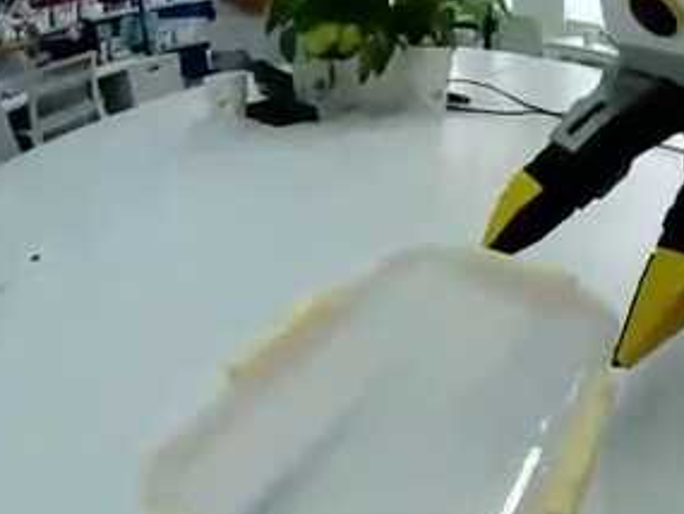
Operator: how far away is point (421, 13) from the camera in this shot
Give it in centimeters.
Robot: Roughly 70.6 cm
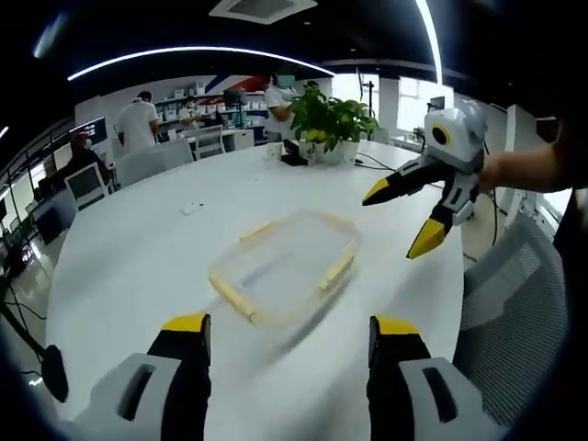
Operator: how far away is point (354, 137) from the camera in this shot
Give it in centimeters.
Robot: Roughly 73.7 cm
